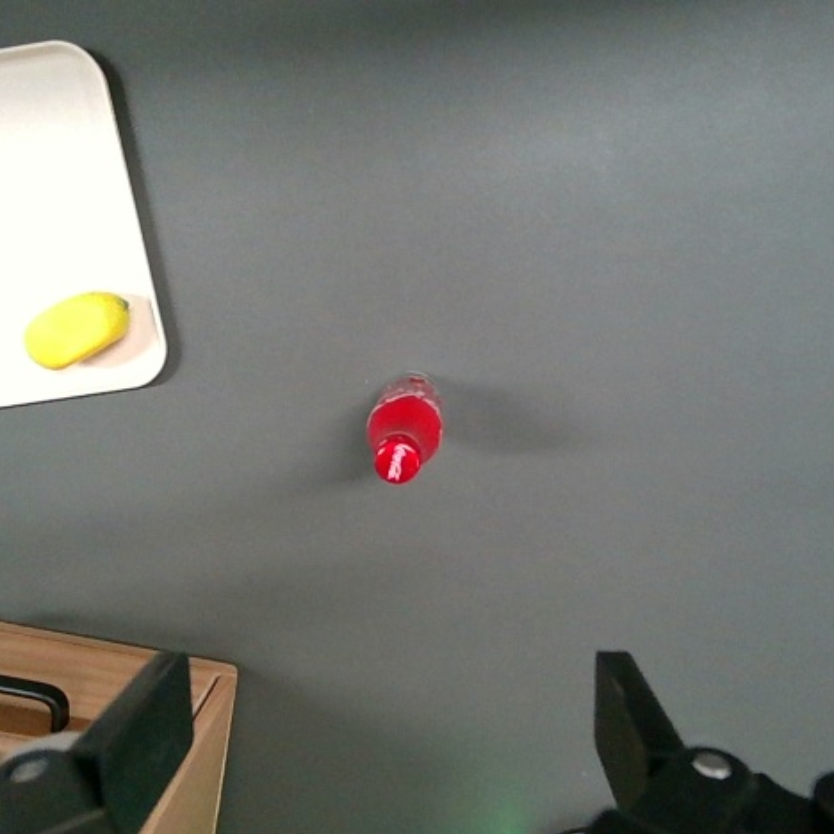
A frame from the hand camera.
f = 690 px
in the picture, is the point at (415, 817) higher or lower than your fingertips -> lower
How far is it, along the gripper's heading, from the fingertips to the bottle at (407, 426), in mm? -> 280
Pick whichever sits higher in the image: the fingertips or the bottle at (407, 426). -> the bottle at (407, 426)
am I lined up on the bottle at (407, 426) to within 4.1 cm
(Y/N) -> Y
